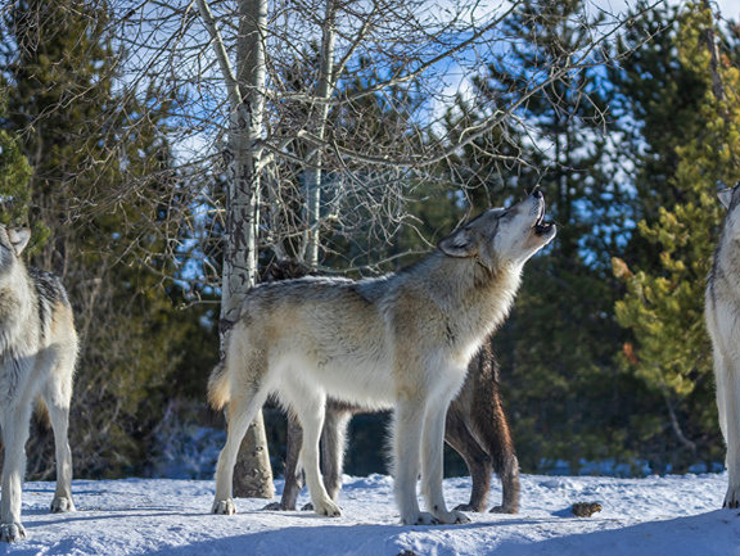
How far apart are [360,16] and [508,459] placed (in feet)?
13.0

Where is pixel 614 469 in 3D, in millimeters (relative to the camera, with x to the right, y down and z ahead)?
(5036, 3938, 18769)

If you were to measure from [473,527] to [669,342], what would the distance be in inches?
464

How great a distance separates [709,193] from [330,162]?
32.1 ft

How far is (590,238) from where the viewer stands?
19868mm

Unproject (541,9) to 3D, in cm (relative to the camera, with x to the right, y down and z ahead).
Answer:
(167, -262, 889)

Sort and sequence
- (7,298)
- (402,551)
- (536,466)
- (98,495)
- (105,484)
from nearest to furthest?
(402,551), (7,298), (98,495), (105,484), (536,466)

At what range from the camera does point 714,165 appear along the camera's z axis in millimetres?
16190

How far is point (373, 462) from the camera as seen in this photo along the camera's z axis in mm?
21606

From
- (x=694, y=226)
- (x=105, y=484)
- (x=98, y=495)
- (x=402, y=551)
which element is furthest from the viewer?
(x=694, y=226)

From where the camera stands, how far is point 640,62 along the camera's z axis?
1949cm

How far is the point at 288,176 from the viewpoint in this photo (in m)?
10.4

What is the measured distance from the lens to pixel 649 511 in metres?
8.44

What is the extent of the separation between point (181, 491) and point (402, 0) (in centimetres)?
559

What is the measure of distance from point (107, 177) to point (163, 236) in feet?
6.84

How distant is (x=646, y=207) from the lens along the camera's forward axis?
18.7 meters

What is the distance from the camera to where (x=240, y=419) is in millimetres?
6070

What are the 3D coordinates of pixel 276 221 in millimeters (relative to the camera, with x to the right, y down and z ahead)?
(-998, -606, 9795)

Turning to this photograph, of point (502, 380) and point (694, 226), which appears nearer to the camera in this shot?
point (694, 226)

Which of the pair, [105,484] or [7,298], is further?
[105,484]

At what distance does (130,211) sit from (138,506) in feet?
30.9

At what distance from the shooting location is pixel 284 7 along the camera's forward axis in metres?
8.67

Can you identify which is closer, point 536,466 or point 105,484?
point 105,484
